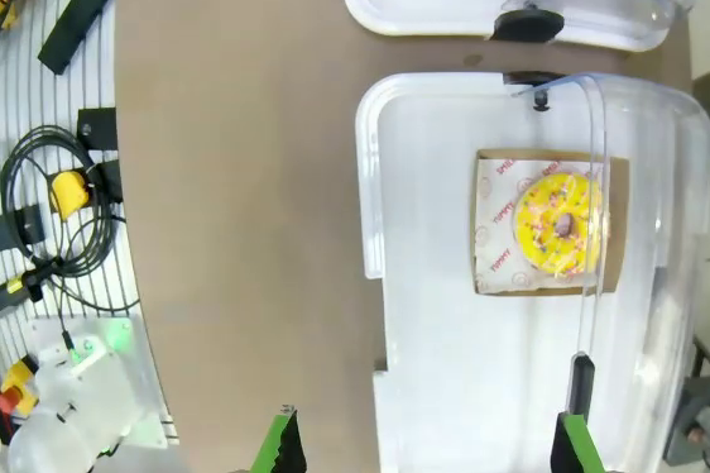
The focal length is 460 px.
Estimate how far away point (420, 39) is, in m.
0.37
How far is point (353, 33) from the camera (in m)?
0.36
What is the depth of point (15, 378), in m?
0.58
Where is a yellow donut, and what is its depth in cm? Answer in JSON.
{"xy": [551, 214], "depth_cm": 39.2}
